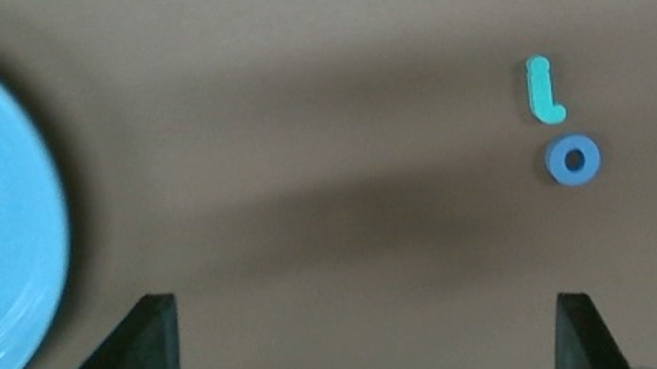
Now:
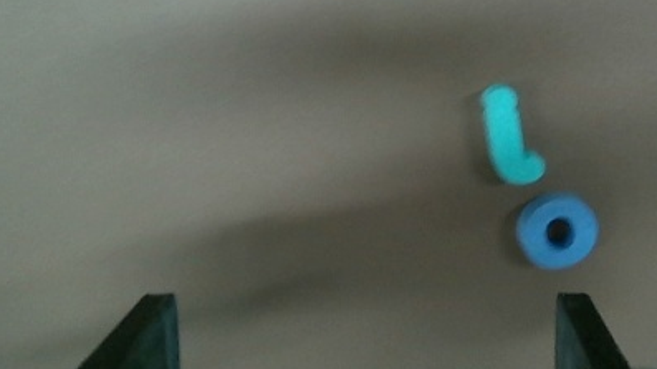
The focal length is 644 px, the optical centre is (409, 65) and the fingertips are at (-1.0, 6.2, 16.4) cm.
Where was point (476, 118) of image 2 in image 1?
[521, 77]
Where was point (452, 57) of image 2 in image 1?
[507, 35]
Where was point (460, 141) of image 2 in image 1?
[508, 94]
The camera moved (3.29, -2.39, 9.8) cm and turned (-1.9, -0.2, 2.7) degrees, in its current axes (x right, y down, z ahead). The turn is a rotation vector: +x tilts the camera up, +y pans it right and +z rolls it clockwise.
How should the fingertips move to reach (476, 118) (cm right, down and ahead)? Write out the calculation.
In image 1: (521, 77)
Lens distortion: small
Without the rotation = (521, 77) rotated by (1.9, 0.2, -2.7) degrees = (523, 50)
Shift in y = 50 − 118 = -68 px
Pixels from centre = 50 − 65 = -15 px
Depth = (focal length × move down − pixels from centre × move ahead) ÷ shift = (644 × (-2.39) − (-15) × 9.8) ÷ (-68) = (-1539.16 − (-147)) ÷ (-68) = -1392.16 ÷ (-68) = 20.5 cm
Right of the camera = (x − centre x) × depth ÷ focal length = (476 − 409) × 20.5 ÷ 644 = 2.1 cm
Down from the camera = (y − centre y) × depth ÷ focal length = (118 − 65) × 20.5 ÷ 644 = 1.7 cm
Offset = (right, down, depth) − fingertips = (2.1, 1.7, 20.5) − (-1.0, 6.2, 16.4) = (3.1, -4.5, 4.1) cm
Between the fingers? no
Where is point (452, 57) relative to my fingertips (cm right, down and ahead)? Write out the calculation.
In image 1: (507, 35)
Lens distortion: small
Without the rotation = (507, 35) rotated by (1.9, 0.2, -2.7) degrees = (507, 9)
Shift in x = 507 − 452 = 55 px
Pixels from centre = 507 − 409 = 98 px
Depth = (focal length × move right − pixels from centre × move ahead) ÷ shift = (644 × 3.29 − 98 × 9.8) ÷ 55 = (2118.76 − 960.4) ÷ 55 = 1158.36 ÷ 55 = 21.1 cm
Right of the camera = (x − centre x) × depth ÷ focal length = (452 − 409) × 21.1 ÷ 644 = 1.4 cm
Down from the camera = (y − centre y) × depth ÷ focal length = (57 − 65) × 21.1 ÷ 644 = -0.3 cm
Offset = (right, down, depth) − fingertips = (1.4, -0.3, 21.1) − (-1.0, 6.2, 16.4) = (2.4, -6.5, 4.7) cm
Between the fingers? no
